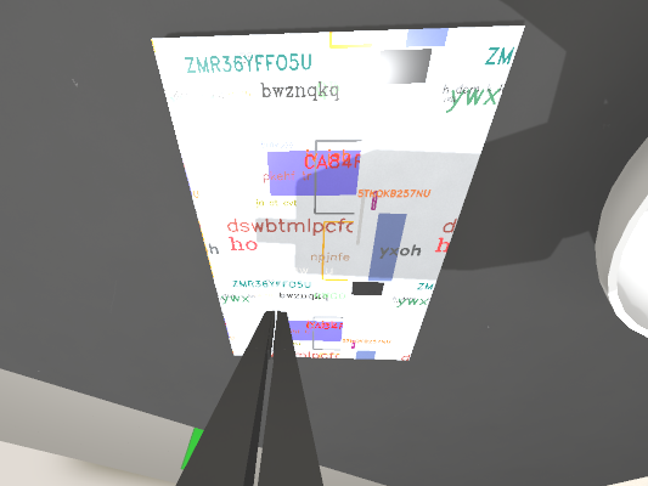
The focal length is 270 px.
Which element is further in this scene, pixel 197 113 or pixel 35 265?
pixel 35 265

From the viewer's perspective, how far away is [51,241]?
151 millimetres

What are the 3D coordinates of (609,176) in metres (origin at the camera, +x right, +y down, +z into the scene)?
(0.133, -0.031, 0.145)

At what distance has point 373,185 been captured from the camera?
131mm

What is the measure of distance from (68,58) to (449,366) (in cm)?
29.7

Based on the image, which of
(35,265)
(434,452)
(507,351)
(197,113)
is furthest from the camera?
(434,452)

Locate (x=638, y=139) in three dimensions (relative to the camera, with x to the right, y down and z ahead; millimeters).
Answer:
(136, -45, 136)

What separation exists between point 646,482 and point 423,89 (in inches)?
26.42

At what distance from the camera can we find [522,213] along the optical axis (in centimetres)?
15.4

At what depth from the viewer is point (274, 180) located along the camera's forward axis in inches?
5.02

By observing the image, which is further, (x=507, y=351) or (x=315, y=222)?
(x=507, y=351)

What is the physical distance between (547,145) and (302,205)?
0.373 feet

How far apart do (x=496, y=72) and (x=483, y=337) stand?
0.173 meters

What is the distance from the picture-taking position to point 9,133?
118mm

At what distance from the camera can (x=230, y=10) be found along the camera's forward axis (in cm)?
10.1

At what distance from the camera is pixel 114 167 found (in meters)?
0.129

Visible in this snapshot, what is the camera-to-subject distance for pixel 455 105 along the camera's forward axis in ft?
0.377
